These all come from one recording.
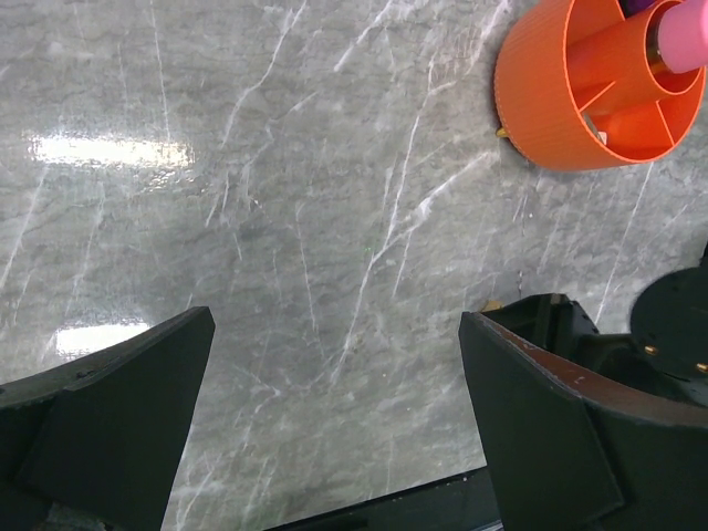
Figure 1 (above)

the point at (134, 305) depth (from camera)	0.293 meters.
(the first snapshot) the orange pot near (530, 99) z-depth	0.328 meters.
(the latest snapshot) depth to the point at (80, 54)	0.262 meters.
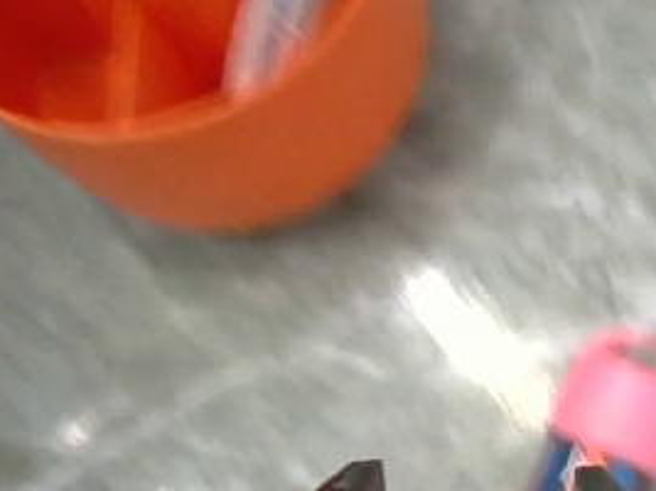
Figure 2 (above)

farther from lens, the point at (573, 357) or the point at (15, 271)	The point at (15, 271).
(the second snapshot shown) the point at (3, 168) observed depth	0.411 meters.
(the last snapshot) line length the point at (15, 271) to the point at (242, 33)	0.141 meters.
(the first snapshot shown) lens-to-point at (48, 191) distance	0.265 meters.
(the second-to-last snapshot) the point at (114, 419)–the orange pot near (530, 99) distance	0.342 meters.
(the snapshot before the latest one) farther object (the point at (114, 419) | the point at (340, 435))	The point at (340, 435).
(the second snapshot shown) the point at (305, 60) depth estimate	0.285 meters.
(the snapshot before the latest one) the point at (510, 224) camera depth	0.411 meters.
